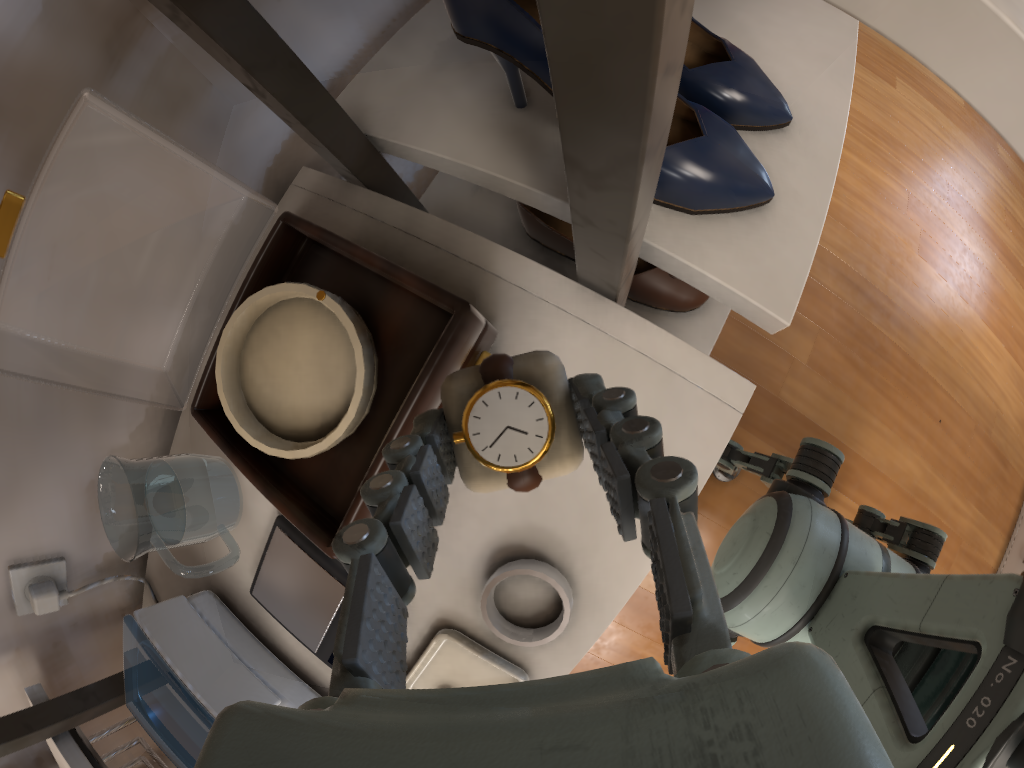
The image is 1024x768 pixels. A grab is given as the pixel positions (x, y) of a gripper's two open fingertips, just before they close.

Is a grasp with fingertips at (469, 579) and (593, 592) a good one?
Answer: Yes

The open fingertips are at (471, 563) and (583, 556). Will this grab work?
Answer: No

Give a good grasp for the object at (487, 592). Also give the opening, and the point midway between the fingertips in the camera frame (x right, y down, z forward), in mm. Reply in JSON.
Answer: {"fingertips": [[472, 578], [585, 615]], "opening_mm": 83, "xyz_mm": [11, 147, 257]}

